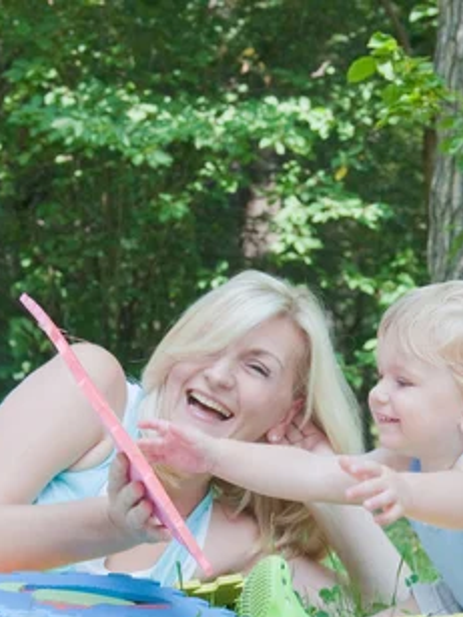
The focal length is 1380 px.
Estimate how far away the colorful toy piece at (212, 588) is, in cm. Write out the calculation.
Endpoints: (181, 584), (241, 593)
Physical span ≈ 12.4 cm
Span in pixels = sqrt((241 - 181)^2 + (593 - 584)^2) = 61 px
Distance from the camera = focal length * physical span / span in pixels = 1380 * 12.4 / 61 = 280.5 cm
